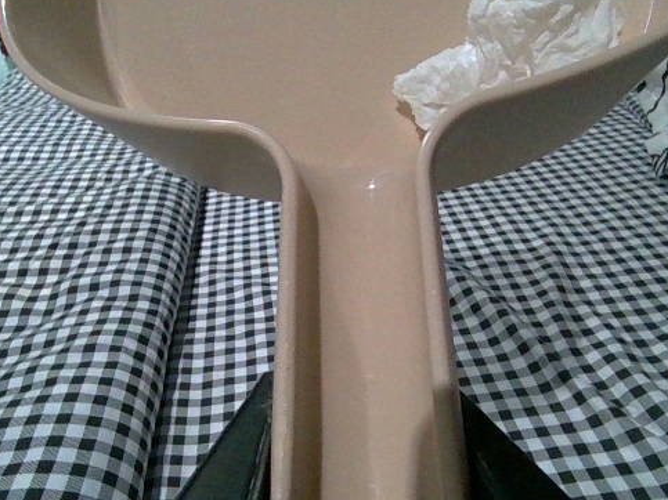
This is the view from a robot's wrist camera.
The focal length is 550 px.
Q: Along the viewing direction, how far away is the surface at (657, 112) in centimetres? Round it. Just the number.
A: 86
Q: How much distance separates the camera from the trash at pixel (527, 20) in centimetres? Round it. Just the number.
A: 16
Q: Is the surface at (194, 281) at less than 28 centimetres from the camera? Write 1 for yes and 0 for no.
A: 0
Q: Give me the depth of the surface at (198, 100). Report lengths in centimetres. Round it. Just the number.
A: 19
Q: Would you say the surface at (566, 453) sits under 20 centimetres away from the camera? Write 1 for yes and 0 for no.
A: 0
